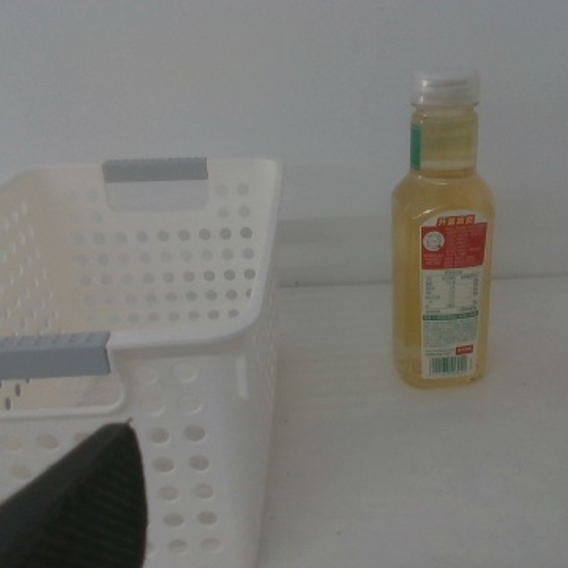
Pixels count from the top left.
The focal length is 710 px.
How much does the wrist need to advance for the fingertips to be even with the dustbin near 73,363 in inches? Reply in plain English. For the fingertips to be even with the dustbin near 73,363, the arm must advance 5.1 inches.
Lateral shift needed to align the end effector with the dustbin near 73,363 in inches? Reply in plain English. Taken left-right from the claw, the dustbin near 73,363 is located 3.9 inches left.
